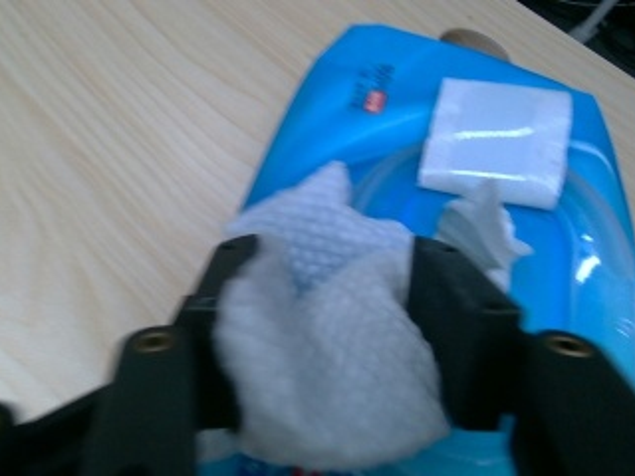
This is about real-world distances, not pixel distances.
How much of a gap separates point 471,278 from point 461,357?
0.014 meters

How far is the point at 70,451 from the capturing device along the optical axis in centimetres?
5.8

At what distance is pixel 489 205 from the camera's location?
108 mm

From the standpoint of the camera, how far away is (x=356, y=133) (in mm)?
138

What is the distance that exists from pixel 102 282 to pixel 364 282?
4.41 inches

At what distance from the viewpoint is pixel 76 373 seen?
0.465ft

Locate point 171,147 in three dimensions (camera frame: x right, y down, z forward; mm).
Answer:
(-67, -41, 193)

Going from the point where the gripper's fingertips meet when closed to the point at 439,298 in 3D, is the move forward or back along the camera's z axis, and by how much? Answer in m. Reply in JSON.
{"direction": "back", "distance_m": 0.032}

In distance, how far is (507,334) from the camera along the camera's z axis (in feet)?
0.228

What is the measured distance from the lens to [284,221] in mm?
106

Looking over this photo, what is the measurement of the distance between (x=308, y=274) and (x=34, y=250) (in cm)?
12.1

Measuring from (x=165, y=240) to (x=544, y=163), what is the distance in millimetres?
137

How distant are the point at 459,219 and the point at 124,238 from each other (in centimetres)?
12.7

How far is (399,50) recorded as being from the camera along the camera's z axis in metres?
0.159

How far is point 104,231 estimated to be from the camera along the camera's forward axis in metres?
0.167

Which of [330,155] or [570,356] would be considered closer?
[570,356]

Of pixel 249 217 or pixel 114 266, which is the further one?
pixel 114 266

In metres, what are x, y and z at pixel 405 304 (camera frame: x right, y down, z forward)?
(0.019, 0.014, 0.095)

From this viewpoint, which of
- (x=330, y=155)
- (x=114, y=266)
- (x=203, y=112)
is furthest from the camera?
(x=203, y=112)

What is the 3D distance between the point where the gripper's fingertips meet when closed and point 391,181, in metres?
0.039

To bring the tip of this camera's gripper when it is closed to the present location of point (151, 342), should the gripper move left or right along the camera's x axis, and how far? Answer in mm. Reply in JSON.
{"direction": "left", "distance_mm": 27}

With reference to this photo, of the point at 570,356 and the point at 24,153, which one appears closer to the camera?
the point at 570,356

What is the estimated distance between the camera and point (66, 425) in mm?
59

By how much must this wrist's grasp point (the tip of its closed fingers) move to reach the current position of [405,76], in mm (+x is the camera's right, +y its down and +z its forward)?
(29, -63, 38)

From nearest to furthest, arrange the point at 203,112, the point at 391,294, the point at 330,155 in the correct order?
1. the point at 391,294
2. the point at 330,155
3. the point at 203,112

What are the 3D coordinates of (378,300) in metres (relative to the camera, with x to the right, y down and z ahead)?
(0.012, 0.013, 0.091)

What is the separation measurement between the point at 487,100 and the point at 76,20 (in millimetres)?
209
